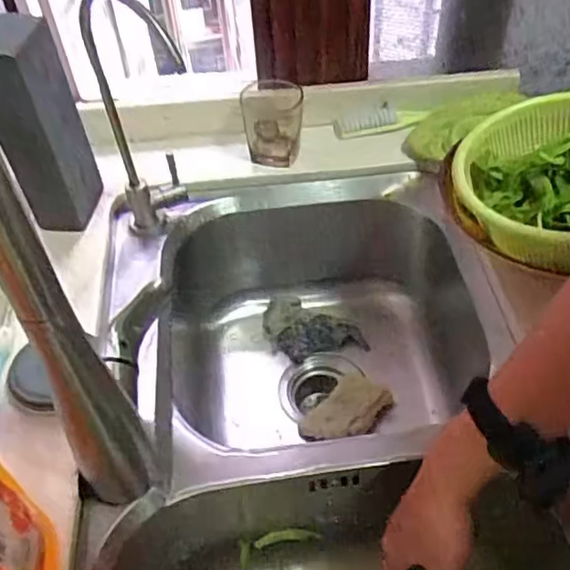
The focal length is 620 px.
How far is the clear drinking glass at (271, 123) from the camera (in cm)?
72.8
